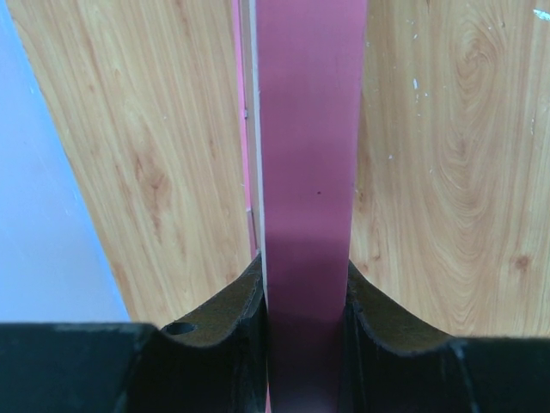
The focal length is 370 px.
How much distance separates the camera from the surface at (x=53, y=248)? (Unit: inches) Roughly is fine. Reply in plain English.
From where the picture was taken, the surface at (x=53, y=248) is about 22 inches away.
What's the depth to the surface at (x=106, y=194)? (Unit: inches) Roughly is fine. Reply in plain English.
The surface at (x=106, y=194) appears at a camera distance of 22 inches.
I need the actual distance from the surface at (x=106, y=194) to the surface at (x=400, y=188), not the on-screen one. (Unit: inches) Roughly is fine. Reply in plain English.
The direct distance between the surface at (x=106, y=194) and the surface at (x=400, y=188) works out to 16 inches.
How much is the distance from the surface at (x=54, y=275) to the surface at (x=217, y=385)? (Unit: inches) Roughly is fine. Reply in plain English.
A straight line from the surface at (x=54, y=275) to the surface at (x=217, y=385) would be 25 inches long.
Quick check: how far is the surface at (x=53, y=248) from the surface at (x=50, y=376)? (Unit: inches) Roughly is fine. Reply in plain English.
distance from the surface at (x=53, y=248) to the surface at (x=50, y=376) is roughly 24 inches
